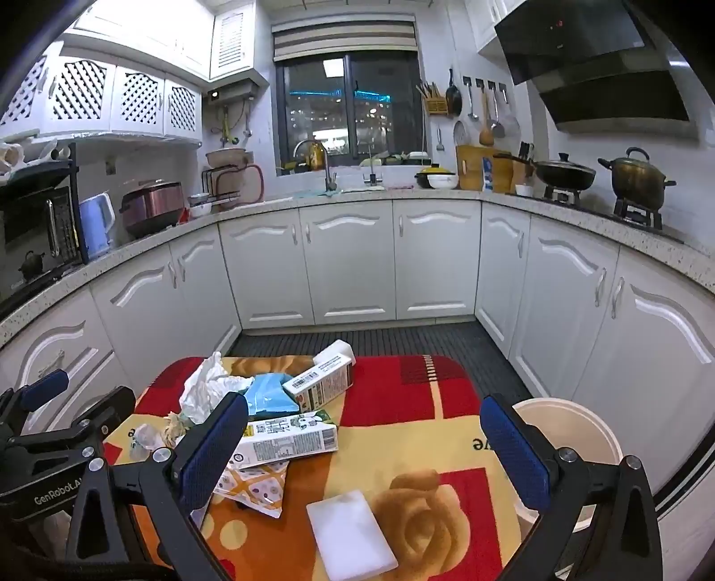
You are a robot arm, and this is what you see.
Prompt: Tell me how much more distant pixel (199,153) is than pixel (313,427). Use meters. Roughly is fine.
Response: Roughly 1.1 metres

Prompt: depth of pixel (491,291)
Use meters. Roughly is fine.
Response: Roughly 1.3 metres

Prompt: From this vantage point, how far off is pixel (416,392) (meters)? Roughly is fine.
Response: Roughly 0.4 metres

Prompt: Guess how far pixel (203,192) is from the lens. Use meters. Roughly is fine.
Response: Roughly 1.5 metres

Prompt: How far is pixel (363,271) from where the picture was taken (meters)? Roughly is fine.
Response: Roughly 1.4 metres

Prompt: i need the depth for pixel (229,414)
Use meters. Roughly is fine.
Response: Roughly 0.1 metres

